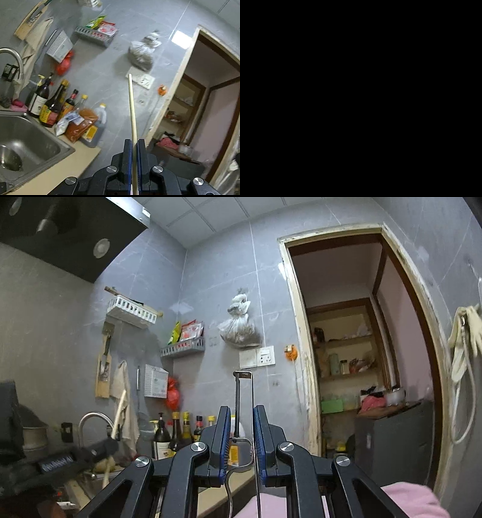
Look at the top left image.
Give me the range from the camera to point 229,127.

86.0cm

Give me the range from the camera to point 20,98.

59.4cm

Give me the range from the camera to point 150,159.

8.7cm

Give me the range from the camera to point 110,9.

92.8cm

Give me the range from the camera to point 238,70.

92.2cm

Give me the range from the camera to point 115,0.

94.4cm

